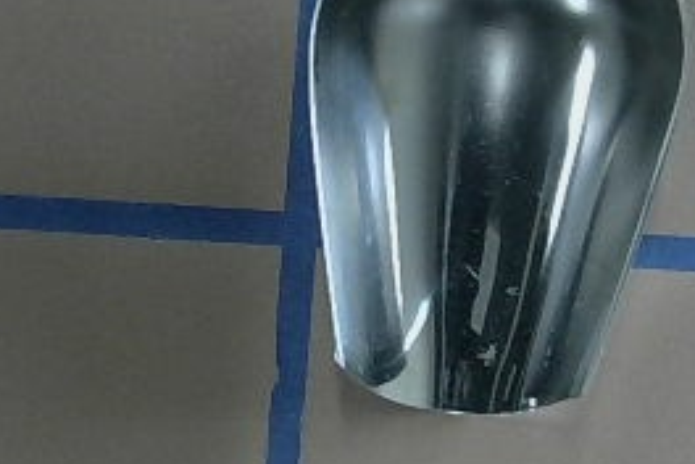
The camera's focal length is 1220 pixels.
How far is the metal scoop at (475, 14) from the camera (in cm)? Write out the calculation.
Physical size ≈ 9.3 cm
Edges: (314, 14), (683, 14)
Size in the image = 683 − 314 = 369 px
Depth = focal length × physical size / size in the image = 1220 × 9.3 / 369 = 30.7 cm
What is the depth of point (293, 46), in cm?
35.4
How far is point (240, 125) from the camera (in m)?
0.354
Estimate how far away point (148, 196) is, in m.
0.353
